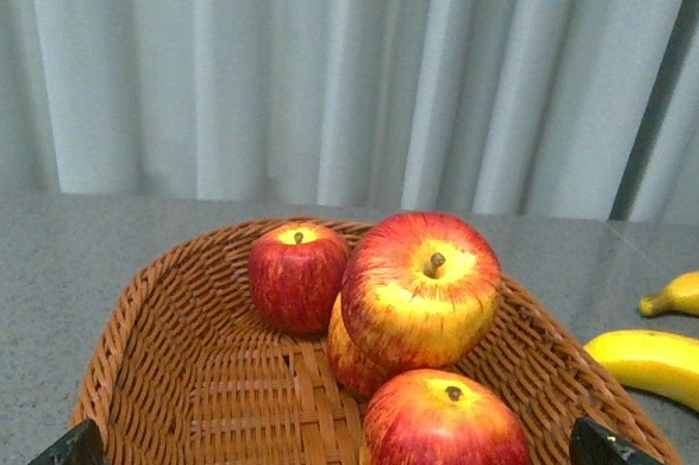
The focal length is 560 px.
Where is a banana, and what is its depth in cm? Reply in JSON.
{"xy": [678, 367], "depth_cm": 34.1}
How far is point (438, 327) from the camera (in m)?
0.233
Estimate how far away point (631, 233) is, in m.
0.608
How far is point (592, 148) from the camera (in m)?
0.609
